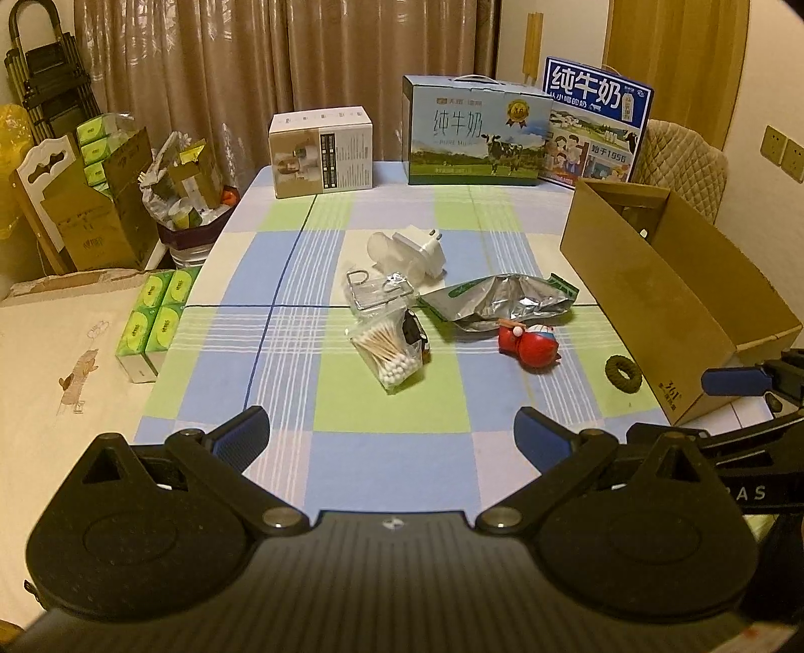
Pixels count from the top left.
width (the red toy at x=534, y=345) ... 41 millimeters
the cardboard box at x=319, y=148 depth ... 591 millimeters
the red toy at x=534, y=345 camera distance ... 365 millimeters
